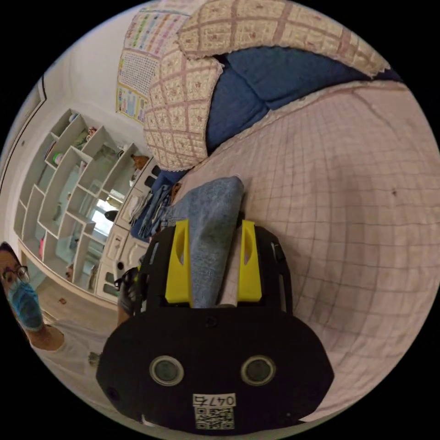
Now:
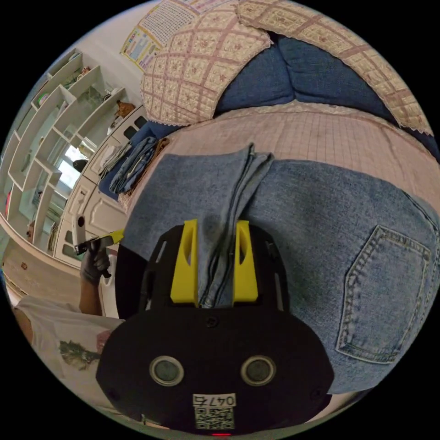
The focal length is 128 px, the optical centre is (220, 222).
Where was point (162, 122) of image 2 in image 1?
[171, 169]
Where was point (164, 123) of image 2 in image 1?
[173, 170]
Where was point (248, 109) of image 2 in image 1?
[232, 139]
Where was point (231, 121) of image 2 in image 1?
[219, 155]
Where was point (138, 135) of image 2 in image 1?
[156, 183]
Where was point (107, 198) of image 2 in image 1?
[140, 242]
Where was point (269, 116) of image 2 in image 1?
[246, 140]
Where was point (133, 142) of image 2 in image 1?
[153, 190]
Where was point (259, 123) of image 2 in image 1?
[238, 150]
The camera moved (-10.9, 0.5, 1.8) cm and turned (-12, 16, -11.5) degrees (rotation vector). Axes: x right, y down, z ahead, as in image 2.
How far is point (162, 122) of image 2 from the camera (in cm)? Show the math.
In image 1: (171, 169)
Lens distortion: too large to triangulate
Depth ≈ 67.1 cm
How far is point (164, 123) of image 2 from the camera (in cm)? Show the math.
In image 1: (173, 170)
Lens distortion: too large to triangulate
Depth ≈ 68.2 cm
